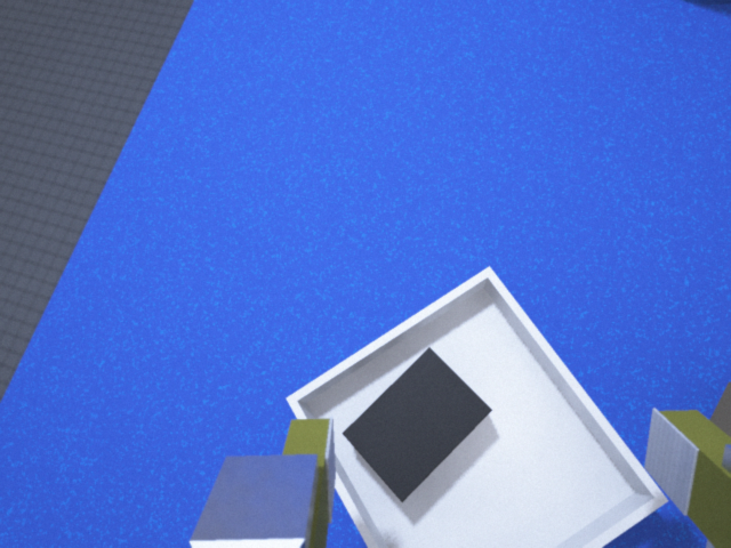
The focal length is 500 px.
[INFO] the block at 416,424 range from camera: 185 mm
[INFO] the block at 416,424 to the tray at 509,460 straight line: 42 mm
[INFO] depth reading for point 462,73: 251 mm
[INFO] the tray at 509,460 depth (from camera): 195 mm
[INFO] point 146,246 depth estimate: 245 mm
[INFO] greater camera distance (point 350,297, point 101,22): Point 101,22
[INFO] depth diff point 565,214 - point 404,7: -44 mm
